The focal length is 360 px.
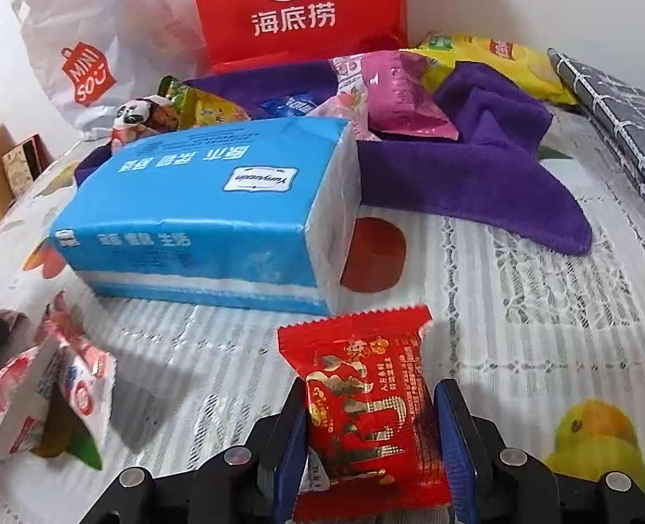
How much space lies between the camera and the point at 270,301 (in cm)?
15.6

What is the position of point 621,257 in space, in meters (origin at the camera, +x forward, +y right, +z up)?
(0.150, 0.164, 0.007)

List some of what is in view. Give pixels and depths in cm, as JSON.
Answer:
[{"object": "red packet", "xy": [369, 420], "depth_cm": 9.5}, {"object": "tissue pack", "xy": [211, 215], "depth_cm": 12.8}]

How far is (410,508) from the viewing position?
3.35 inches

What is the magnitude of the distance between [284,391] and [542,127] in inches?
8.90

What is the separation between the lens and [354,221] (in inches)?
7.46

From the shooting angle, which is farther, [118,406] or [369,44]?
[369,44]

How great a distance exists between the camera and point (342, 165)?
155 mm

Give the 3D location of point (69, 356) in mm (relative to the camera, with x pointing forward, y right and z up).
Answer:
(130, -116, -38)

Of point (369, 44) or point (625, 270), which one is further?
point (369, 44)

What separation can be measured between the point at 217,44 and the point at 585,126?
16.13 inches

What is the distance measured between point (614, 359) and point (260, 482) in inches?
5.79

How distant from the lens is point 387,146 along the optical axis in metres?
0.183

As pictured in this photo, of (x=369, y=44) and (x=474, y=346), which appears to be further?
(x=369, y=44)

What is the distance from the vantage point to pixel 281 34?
1.107 ft

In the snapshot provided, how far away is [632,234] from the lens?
0.524 ft

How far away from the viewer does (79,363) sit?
12.6 cm

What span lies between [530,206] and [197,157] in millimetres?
167
